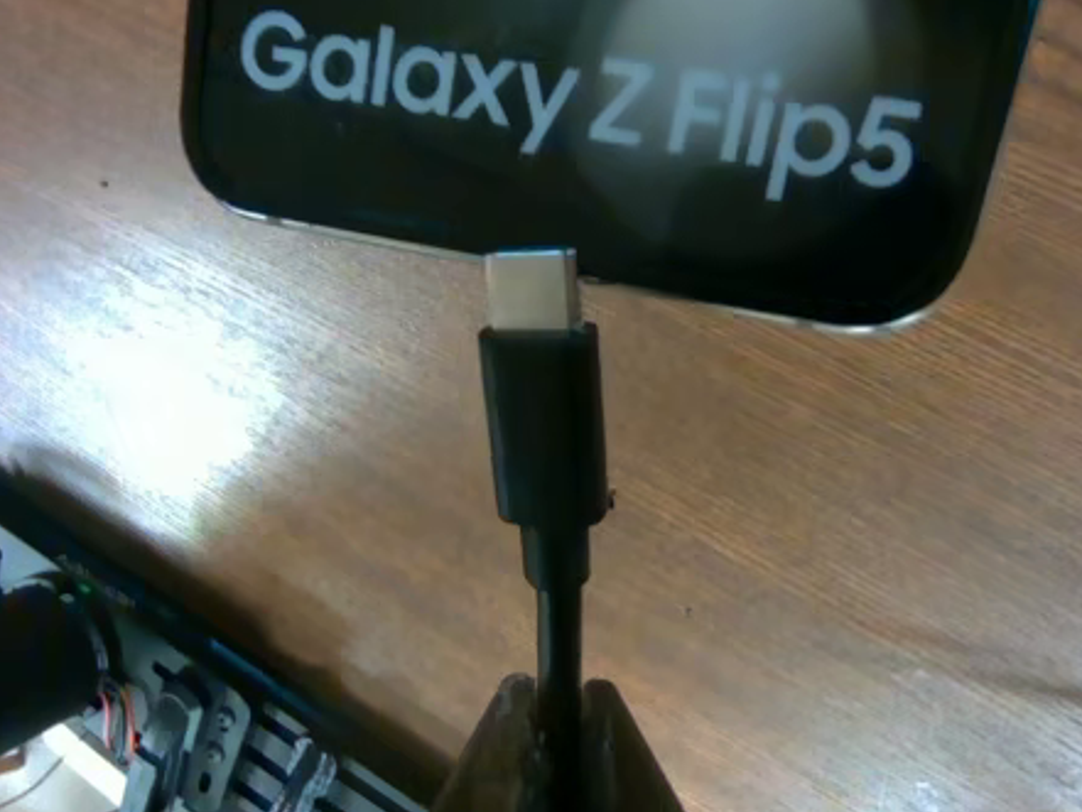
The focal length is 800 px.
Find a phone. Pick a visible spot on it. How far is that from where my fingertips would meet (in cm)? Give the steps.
Where the fingertips would meet: at (567, 716), depth: about 9.5 cm
Phone: at (732, 136), depth: about 6.2 cm
Forward = object depth - fingertip depth = 6.2 - 9.5 = -3.3 cm
Right of the fingertips: about 1.3 cm
Down from the fingertips: about -5.7 cm
Distance = sqrt(forward^2 + right^2 + down^2) = sqrt((-3.3)^2 + 1.3^2 + (-5.7)^2) = 6.7 cm
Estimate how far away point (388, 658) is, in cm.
34.2
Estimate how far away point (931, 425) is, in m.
0.257
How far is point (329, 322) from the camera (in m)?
0.326
